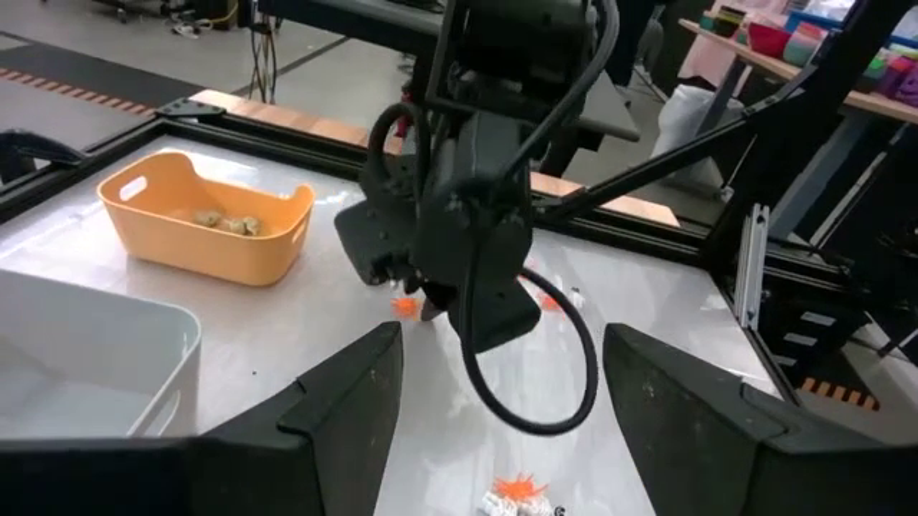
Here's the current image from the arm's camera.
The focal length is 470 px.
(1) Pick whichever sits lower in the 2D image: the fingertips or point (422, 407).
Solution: point (422, 407)
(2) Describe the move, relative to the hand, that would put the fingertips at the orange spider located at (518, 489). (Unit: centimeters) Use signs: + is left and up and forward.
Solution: -2.5, -18.6, 13.6
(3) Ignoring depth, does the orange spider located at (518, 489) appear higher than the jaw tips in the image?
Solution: no
